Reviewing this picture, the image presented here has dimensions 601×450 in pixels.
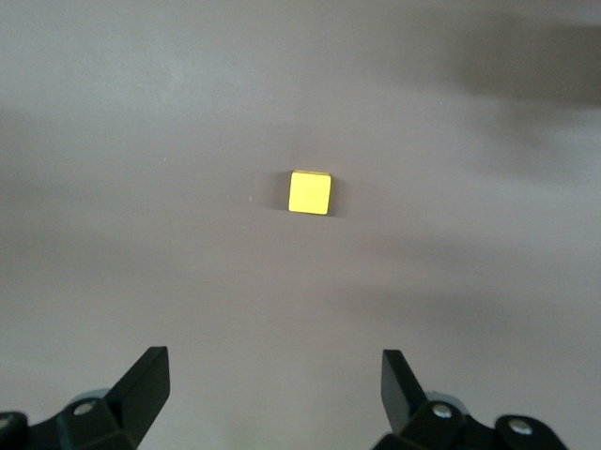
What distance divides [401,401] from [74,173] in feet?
1.790

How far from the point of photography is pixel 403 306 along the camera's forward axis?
54.1cm

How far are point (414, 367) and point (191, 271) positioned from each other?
37.4 cm

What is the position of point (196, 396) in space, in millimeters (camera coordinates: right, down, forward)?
(-173, 277, 588)

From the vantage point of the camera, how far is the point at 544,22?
0.450 metres

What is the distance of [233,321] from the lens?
1.822 feet

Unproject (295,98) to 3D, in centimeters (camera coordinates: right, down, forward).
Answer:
(-1.0, -16.9, 48.0)

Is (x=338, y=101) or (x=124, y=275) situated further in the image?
(x=124, y=275)

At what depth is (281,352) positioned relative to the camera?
1.853 ft

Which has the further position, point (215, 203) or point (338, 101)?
point (215, 203)

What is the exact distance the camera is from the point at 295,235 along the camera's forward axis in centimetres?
52.2

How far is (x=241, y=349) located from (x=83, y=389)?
0.914 feet

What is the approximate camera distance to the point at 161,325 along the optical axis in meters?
0.561

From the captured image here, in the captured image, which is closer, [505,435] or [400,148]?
[505,435]

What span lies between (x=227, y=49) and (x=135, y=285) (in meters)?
0.364

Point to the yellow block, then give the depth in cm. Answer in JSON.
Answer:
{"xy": [310, 193], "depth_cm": 46.0}

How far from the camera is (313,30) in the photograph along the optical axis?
46.0 centimetres

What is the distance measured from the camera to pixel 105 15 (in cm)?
46.3
